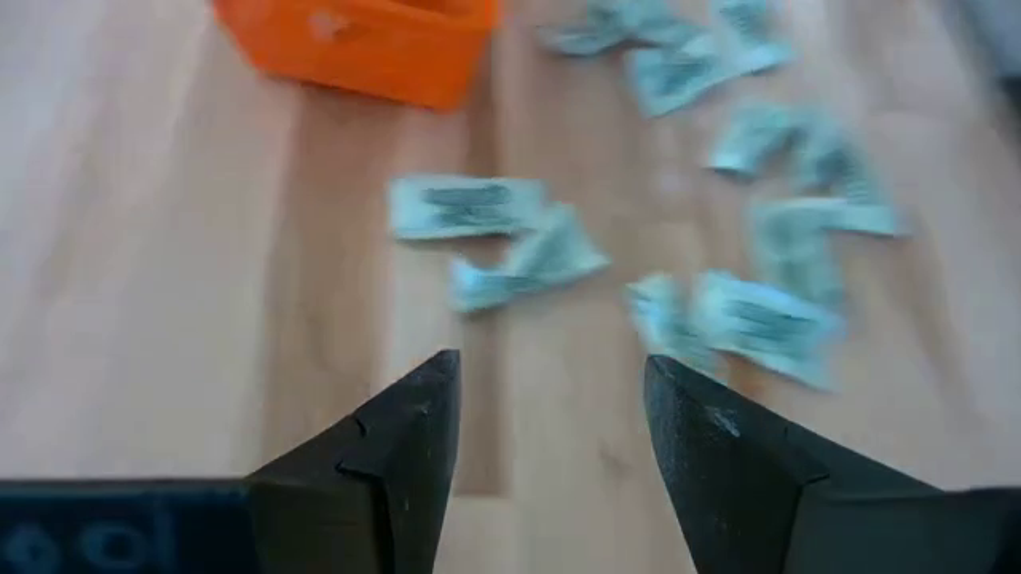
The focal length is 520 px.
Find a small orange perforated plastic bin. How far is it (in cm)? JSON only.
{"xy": [388, 48], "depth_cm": 20.0}
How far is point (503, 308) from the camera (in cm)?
19.8
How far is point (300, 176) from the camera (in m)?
0.207
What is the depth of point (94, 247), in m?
0.180
